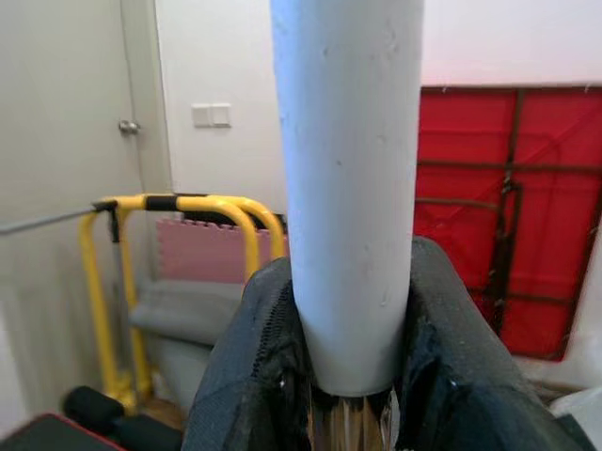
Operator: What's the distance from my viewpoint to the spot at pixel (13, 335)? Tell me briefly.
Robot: Depth: 0.978 metres.
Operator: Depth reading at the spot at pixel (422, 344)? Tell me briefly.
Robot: Roughly 0.062 metres.
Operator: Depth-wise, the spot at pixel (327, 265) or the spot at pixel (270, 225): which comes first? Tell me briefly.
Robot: The spot at pixel (327, 265) is closer.
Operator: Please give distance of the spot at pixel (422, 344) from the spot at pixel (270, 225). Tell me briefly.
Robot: Just about 1.040 metres.
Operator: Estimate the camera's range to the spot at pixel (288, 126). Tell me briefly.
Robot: I'd say 0.063 metres.
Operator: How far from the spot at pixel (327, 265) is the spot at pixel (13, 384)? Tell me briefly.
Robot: About 1.267 metres.
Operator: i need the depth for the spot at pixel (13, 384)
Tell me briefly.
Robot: It's about 0.986 metres away.
